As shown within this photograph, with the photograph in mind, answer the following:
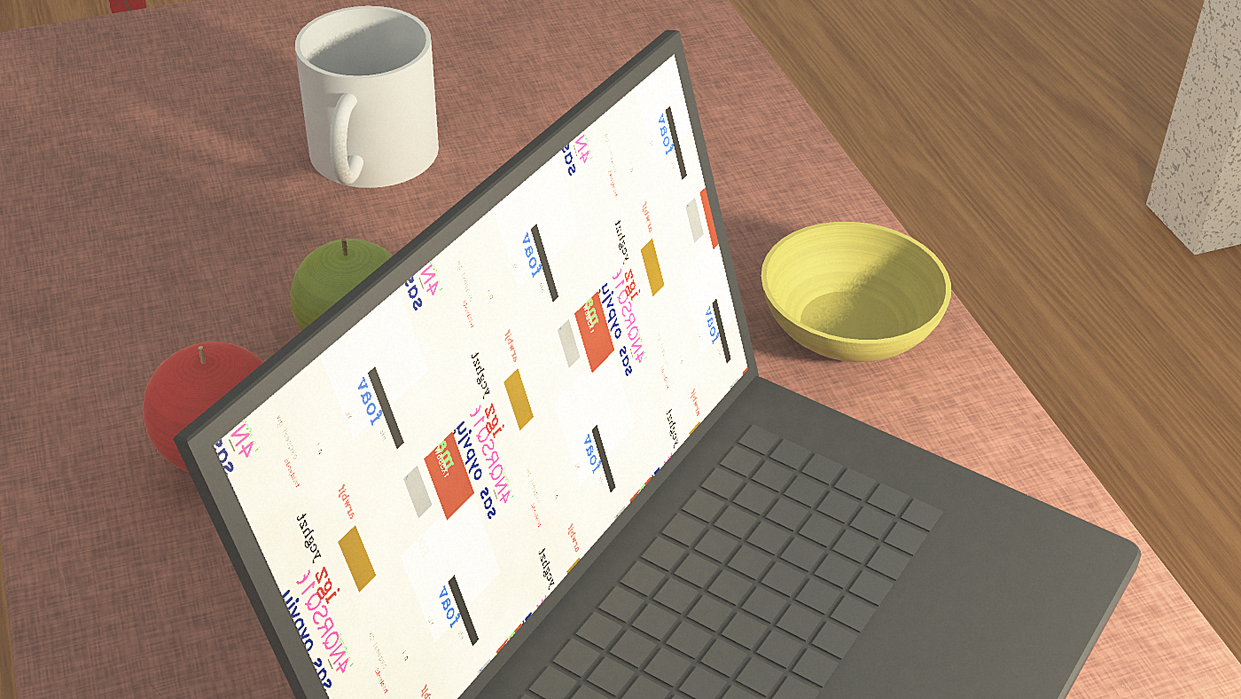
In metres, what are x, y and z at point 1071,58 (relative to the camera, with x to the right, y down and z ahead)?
(0.724, -0.468, 2.668)

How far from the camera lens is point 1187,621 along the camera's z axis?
0.809 meters

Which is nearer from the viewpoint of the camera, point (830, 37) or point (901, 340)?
point (901, 340)

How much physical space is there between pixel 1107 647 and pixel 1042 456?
4.99 inches

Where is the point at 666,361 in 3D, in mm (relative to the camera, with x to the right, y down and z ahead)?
(23, 6, 841)

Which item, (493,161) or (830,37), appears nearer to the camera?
(493,161)

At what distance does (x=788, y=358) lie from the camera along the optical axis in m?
0.944

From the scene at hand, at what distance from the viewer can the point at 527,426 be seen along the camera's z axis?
757 mm

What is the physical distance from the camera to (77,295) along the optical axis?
0.975 metres

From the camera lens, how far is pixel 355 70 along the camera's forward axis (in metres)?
1.090

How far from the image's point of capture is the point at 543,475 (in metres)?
0.772

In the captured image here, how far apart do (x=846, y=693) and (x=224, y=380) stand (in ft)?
1.121

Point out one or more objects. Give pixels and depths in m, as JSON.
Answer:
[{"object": "bowl", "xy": [854, 290], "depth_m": 0.983}]

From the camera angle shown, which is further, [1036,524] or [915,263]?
[915,263]

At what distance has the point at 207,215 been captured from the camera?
1033 mm

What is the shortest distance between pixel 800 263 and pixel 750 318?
1.77 inches

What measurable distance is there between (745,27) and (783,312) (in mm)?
359

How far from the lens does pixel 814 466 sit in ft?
2.837
